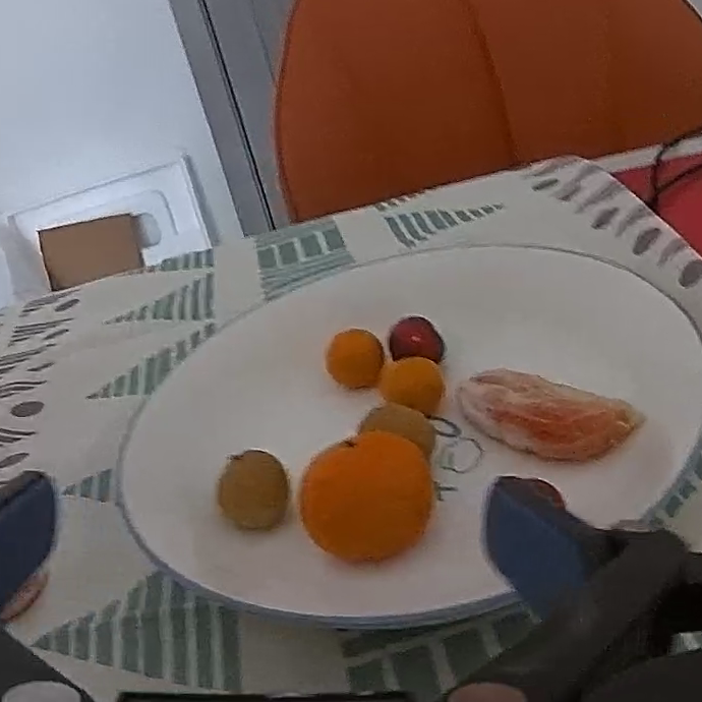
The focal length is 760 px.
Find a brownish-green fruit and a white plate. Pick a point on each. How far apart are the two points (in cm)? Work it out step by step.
Brownish-green fruit: at (251, 490), depth ≈ 24.7 cm
White plate: at (602, 302), depth ≈ 27.2 cm
Offset in the image plane ≈ 14.7 cm
Depth offset = 27.2 - 24.7 = 2.5 cm
Distance = sqrt(offset in the image plane^2 + depth offset^2) = sqrt(14.7^2 + 2.5^2) = 14.9 cm
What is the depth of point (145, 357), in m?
0.408
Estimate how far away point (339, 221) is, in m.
0.511
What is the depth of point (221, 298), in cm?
44.7
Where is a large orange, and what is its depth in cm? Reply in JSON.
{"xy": [365, 495], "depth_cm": 21.8}
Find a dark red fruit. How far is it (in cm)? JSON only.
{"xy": [416, 338], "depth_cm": 30.1}
